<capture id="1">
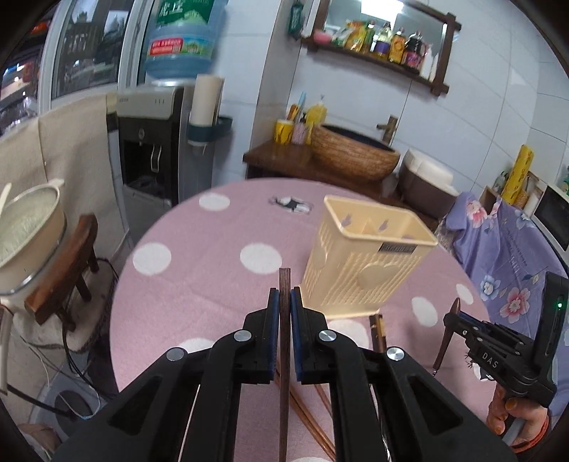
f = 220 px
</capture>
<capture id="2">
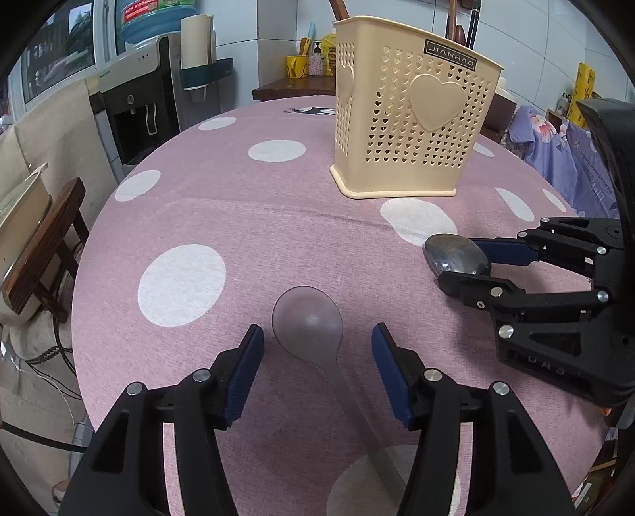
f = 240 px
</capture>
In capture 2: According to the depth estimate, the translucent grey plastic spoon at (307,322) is 13.0 centimeters from the camera.
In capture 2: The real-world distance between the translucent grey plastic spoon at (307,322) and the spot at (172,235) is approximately 13.2 centimeters.
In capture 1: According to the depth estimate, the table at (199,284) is 29.2 centimeters from the camera.
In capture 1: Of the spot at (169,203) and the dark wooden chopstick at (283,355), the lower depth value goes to the dark wooden chopstick at (283,355).
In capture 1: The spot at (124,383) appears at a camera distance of 15.3 centimeters.
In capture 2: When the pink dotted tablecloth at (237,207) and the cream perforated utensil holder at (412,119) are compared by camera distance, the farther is the pink dotted tablecloth.
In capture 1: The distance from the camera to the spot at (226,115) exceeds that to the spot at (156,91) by 28.4 centimeters.
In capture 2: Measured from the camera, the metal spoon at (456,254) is 14.9 centimeters away.
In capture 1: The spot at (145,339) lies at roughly 20.6 centimeters from the camera.
